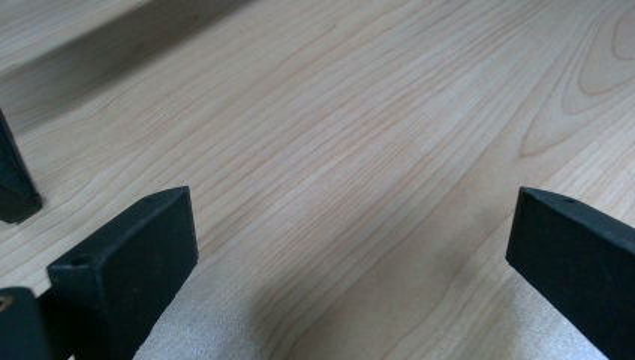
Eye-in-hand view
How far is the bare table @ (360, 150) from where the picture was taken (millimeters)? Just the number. 148
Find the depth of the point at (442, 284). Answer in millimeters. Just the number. 112
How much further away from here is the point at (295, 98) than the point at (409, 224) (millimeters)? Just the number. 47
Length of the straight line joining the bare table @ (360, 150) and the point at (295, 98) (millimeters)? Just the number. 49
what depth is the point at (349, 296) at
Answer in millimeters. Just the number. 113
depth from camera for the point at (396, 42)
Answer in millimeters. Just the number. 189
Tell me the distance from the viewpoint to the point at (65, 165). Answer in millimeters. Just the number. 165
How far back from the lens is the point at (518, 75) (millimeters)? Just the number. 167
